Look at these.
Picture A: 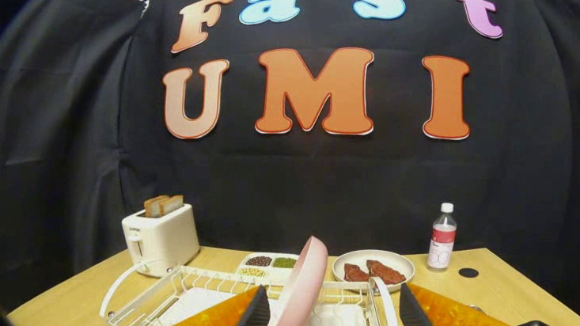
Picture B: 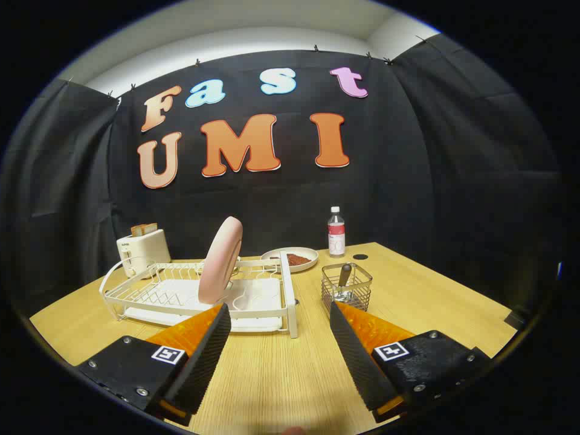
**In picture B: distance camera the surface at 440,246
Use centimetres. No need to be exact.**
78cm

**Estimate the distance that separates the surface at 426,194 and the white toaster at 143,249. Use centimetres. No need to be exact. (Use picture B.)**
125cm

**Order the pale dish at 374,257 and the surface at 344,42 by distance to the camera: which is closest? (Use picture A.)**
the pale dish at 374,257

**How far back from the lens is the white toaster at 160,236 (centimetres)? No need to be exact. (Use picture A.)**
52cm

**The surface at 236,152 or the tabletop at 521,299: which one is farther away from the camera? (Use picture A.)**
the surface at 236,152

